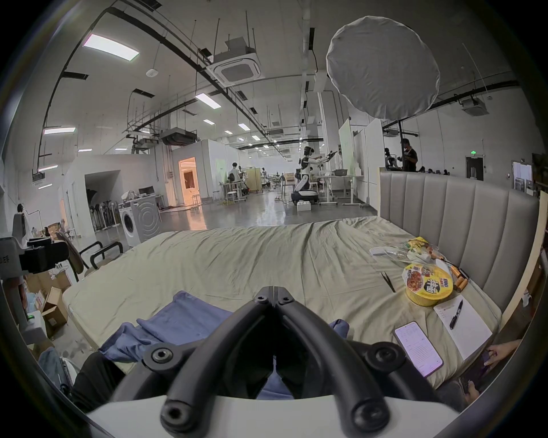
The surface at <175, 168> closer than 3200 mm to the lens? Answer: No
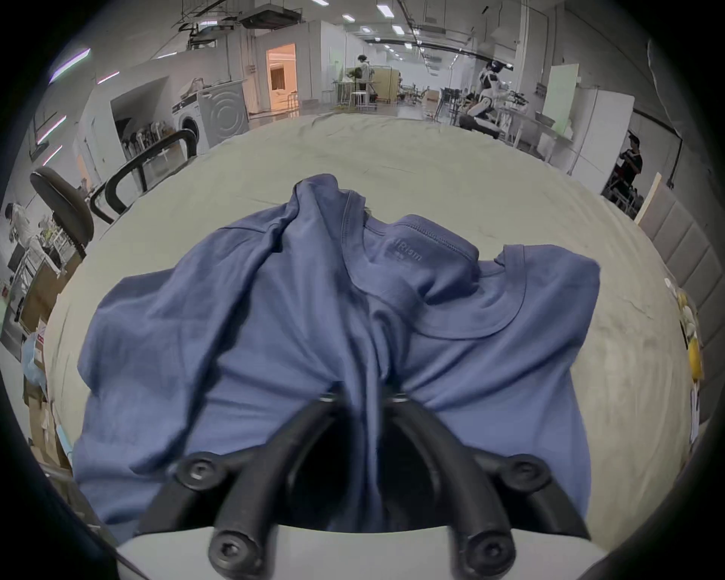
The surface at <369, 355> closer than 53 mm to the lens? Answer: No
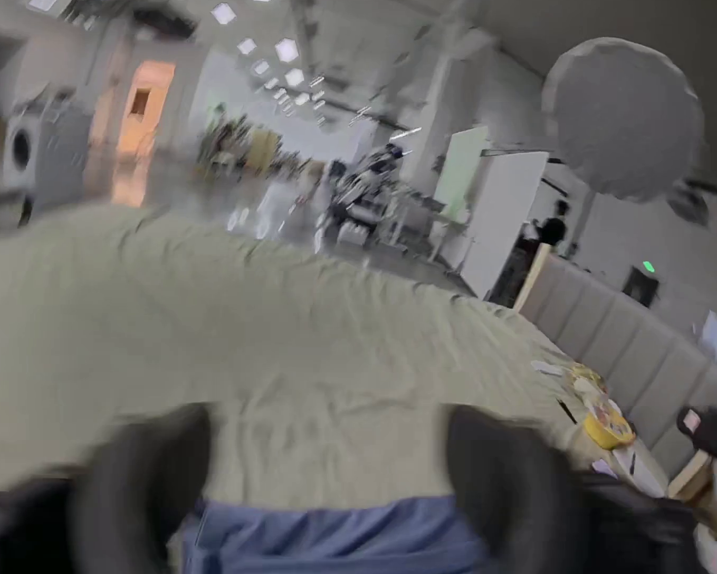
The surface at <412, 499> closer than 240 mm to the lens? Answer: No
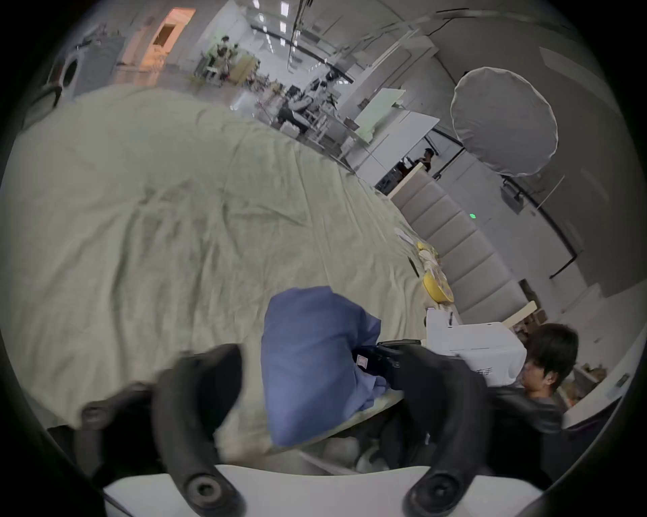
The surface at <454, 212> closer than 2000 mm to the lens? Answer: Yes
